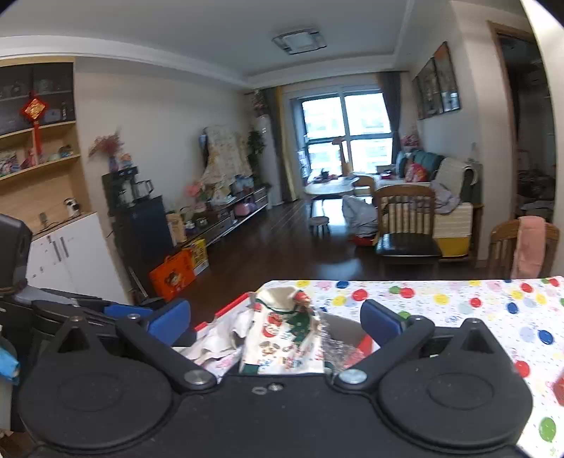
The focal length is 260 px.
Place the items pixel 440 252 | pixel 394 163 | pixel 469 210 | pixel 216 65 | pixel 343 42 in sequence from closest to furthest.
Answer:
pixel 440 252
pixel 469 210
pixel 343 42
pixel 216 65
pixel 394 163

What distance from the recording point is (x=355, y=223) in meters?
2.550

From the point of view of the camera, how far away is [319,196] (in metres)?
3.351

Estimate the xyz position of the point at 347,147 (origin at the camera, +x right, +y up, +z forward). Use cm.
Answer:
(130.8, 176.1, 458.0)

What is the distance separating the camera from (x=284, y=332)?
1.248 feet

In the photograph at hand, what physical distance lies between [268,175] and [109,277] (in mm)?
3518

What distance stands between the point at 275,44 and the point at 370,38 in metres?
1.288

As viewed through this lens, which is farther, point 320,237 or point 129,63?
point 320,237

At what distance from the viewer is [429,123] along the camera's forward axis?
291.0cm

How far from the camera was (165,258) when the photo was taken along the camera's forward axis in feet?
7.508

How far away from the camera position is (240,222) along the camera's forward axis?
366.6cm

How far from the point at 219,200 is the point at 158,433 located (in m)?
3.584

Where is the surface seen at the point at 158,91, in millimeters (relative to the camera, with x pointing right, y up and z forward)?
(-1396, 1773, 2527)

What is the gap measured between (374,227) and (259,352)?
230.5 cm

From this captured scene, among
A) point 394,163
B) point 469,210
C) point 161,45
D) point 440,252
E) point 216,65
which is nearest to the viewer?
point 440,252

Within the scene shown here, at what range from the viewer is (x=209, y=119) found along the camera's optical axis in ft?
11.331

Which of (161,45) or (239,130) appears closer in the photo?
(161,45)

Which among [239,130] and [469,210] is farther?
[239,130]

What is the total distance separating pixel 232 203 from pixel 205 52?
7.064 ft

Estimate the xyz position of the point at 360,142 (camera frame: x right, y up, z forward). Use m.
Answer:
(1.548, 1.834, 4.475)

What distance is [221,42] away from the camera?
250.8 centimetres

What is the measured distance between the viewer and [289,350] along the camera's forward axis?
34.7cm

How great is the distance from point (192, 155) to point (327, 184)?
6.307 ft
